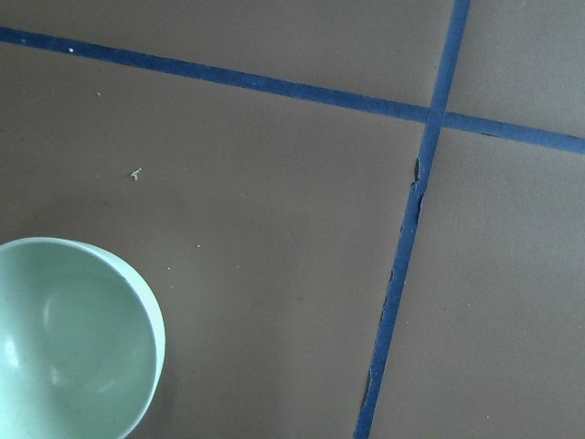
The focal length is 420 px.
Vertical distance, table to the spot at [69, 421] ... 3.2 cm
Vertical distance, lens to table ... 28.6 cm
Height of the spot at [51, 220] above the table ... 0.0 cm
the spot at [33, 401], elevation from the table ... 3.1 cm
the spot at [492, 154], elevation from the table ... 0.0 cm
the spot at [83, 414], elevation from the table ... 2.8 cm
